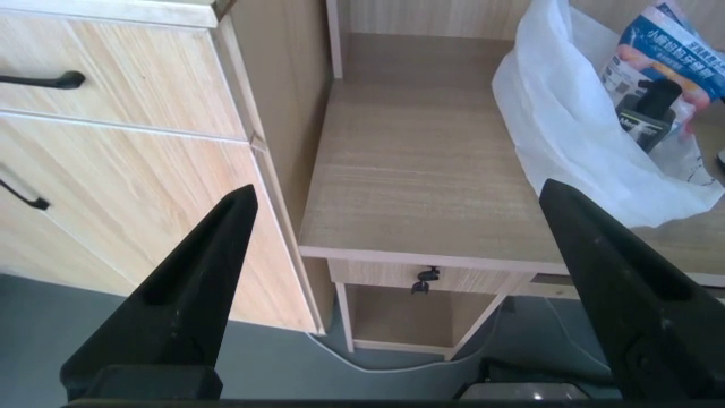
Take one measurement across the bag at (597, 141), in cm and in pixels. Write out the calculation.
Actual size ≈ 30.7 cm
Edges: (516, 34), (660, 224)
Size in the image = √((660 − 516)² + (224 − 34)²) = 238 px
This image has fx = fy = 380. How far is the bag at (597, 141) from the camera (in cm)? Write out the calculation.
Depth = focal length × actual size ÷ size in the image = 380 × 30.7 ÷ 238 = 49.0 cm
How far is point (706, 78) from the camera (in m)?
0.447
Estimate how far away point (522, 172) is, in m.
0.524
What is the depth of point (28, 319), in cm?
119.8
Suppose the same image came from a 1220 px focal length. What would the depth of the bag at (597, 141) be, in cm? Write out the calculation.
Depth = focal length × actual size ÷ size in the image = 1220 × 30.7 ÷ 238 = 157.4 cm
